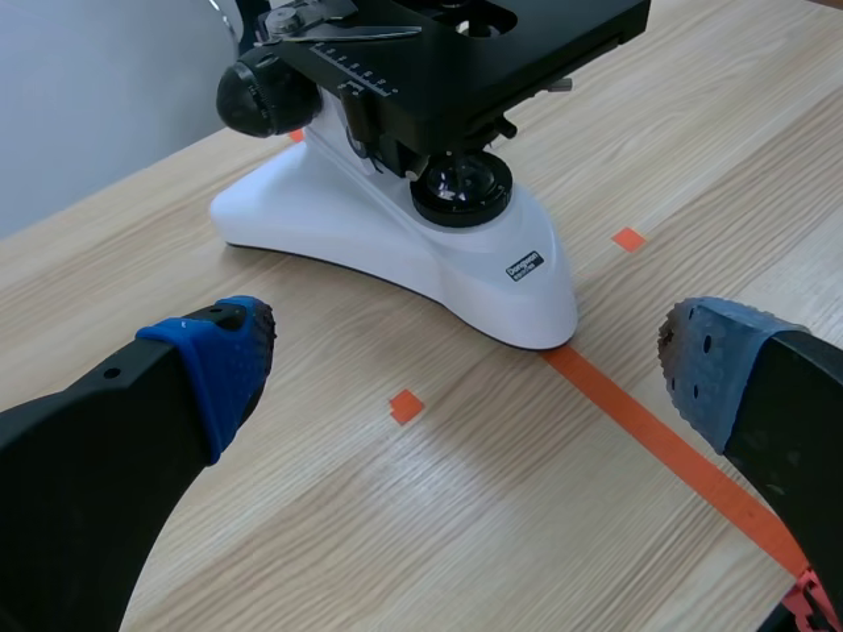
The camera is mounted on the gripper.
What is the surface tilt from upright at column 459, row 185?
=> ~70°
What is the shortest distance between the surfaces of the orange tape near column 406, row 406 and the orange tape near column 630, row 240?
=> ~19.6cm
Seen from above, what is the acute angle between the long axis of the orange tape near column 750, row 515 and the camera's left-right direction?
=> ~52°
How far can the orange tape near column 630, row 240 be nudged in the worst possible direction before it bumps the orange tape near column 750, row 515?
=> ~10.3cm
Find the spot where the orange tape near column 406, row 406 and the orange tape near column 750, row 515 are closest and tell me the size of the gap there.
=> ~8.6cm
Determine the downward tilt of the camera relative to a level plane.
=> ~53°
